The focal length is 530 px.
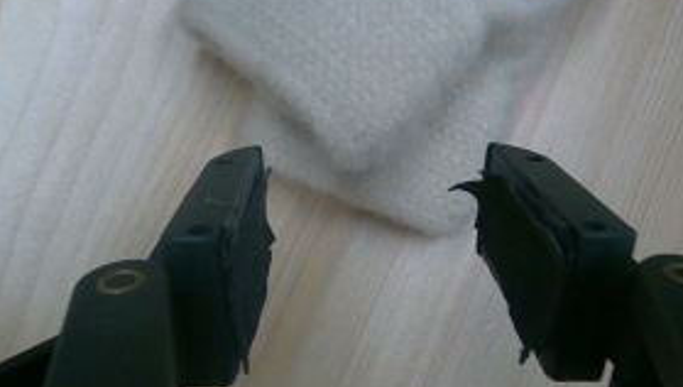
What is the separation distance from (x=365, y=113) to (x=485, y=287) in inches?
2.75

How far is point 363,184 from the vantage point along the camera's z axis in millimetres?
148

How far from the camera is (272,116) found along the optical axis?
5.94 inches

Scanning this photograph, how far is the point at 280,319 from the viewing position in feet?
0.52

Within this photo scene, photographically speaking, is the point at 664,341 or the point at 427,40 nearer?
the point at 664,341

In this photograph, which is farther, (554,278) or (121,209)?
(121,209)

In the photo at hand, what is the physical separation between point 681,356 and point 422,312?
0.11 metres

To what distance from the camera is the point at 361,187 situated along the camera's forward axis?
148mm

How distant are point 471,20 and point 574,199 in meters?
0.08

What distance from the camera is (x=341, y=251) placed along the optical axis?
16.4 centimetres

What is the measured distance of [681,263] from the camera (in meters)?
0.08

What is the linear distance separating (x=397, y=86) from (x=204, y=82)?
0.06 m

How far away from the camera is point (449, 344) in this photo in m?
0.17

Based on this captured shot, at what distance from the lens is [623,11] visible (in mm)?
188

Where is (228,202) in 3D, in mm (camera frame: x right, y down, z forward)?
(-19, 1, 90)

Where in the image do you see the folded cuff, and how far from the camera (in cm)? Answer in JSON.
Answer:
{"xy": [348, 40], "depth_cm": 14.8}

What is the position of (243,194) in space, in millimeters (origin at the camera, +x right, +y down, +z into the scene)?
(-17, 0, 93)

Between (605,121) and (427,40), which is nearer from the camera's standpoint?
(427,40)
